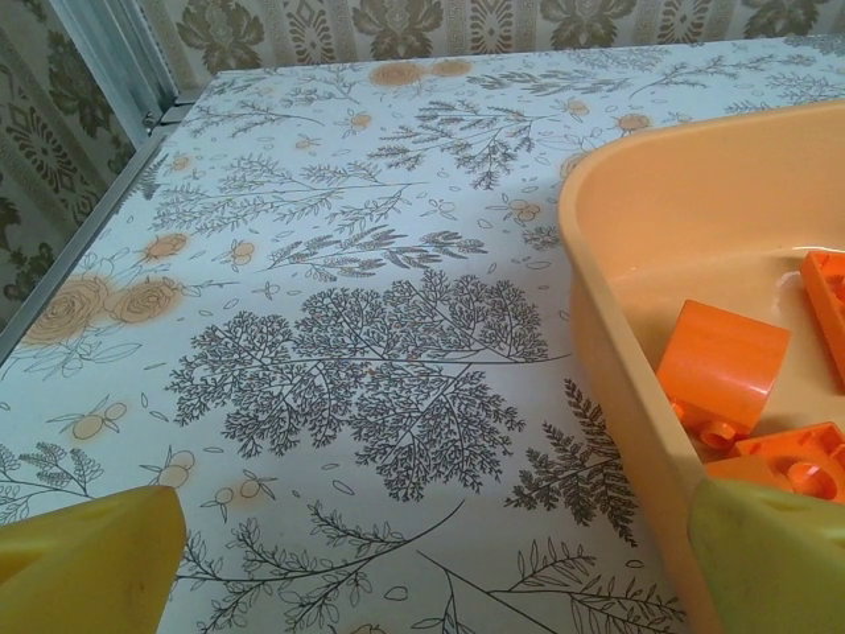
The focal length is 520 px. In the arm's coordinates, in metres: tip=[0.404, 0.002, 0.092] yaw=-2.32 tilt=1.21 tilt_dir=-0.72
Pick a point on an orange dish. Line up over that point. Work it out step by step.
Orange dish: pixel (621, 225)
Spot straight below the gripper: (457, 612)
Gap right in the image ≈ 0.070 m
Gap up in the image ≈ 0.121 m
Image right, in the arm's axes = (cos(yaw), sin(yaw)) = (cos(-2.32), sin(-2.32)) = (-0.681, -0.732)
Image up, in the arm's axes = (-sin(yaw), cos(yaw)) = (0.732, -0.681)
Move = gap right × image right + gap up × image up = 0.070 × (-0.681, -0.732) + 0.121 × (0.732, -0.681) = (0.041, -0.134) m
New position = tip + move = (0.404, 0.002) + (0.041, -0.134) = (0.445, -0.132) m
Length of the move = √(0.041² + (-0.134)²) = 0.140 m
Lined up to begin with (within 0.02 m)? 0.140 ≥ 0.02, so no
